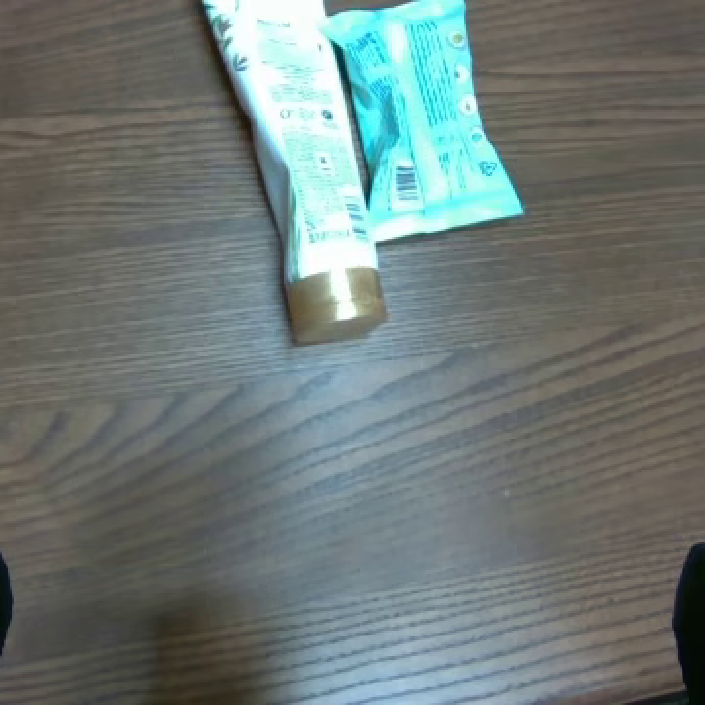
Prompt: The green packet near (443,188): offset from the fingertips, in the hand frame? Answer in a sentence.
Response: The move is 60 millimeters to the right, 2 millimeters up and 273 millimeters forward.

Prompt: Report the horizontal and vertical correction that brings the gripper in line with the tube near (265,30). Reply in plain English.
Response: Needs 35 millimeters to the left and 79 millimeters up to point at the tube near (265,30).

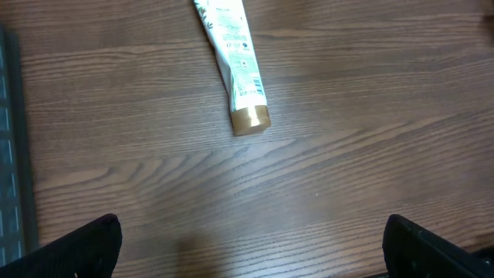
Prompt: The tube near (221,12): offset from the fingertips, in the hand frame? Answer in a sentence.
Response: The move is 35 millimeters to the left, 78 millimeters up and 300 millimeters forward.

